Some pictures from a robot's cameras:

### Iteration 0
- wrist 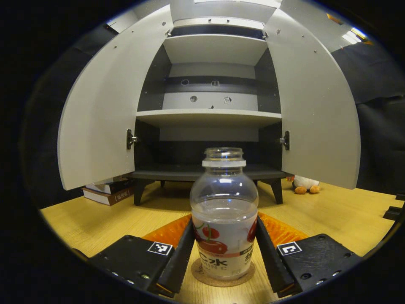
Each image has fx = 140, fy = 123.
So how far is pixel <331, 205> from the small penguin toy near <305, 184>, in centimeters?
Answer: 17

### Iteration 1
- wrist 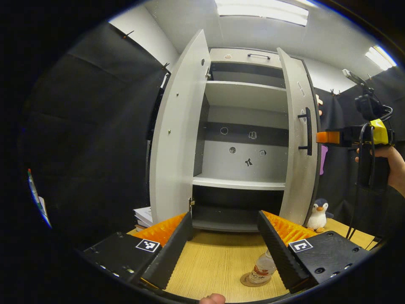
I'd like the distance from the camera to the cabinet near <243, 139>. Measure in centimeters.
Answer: 69
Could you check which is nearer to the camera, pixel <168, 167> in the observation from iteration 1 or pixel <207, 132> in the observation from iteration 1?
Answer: pixel <168, 167> in the observation from iteration 1
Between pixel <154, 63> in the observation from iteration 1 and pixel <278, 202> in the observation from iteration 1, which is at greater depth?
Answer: pixel <154, 63> in the observation from iteration 1
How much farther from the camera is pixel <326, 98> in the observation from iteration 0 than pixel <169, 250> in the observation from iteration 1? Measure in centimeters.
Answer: 9
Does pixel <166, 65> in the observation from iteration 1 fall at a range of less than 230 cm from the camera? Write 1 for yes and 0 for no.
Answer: 1
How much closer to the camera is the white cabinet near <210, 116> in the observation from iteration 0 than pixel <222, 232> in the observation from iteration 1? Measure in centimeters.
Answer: 18
